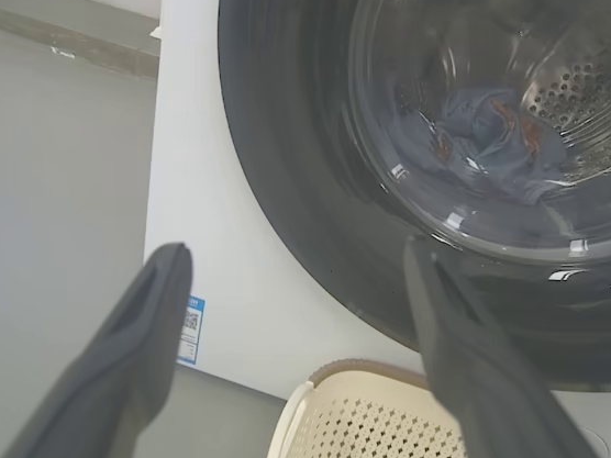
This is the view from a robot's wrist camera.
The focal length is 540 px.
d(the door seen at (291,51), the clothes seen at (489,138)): 21 centimeters.
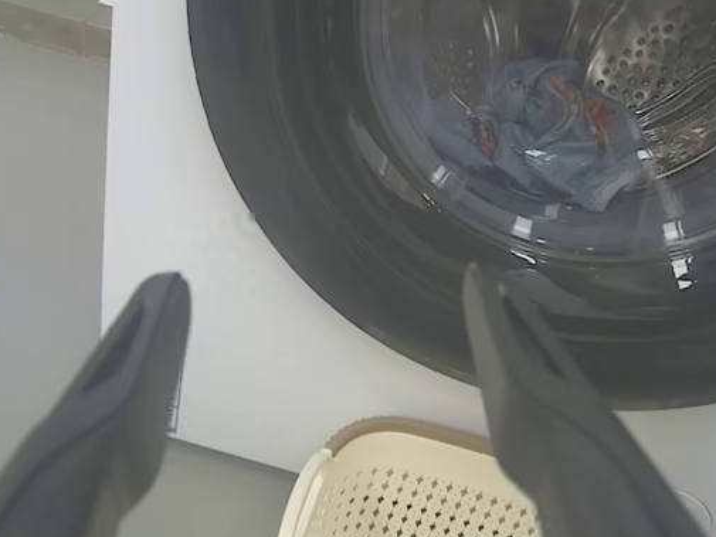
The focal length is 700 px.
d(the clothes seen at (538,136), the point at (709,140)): 12 centimeters.
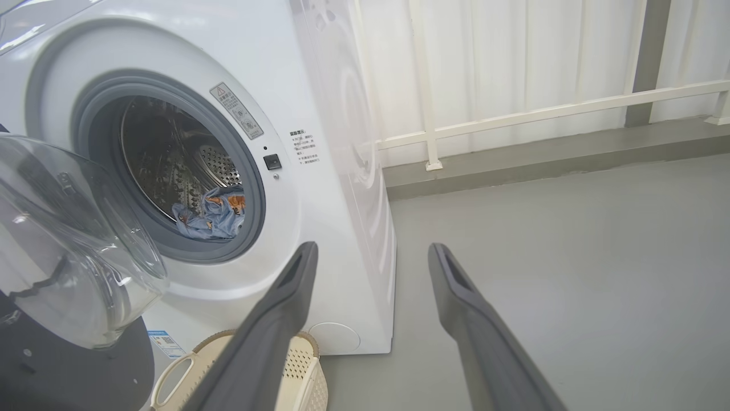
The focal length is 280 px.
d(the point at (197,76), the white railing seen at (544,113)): 130 centimeters.
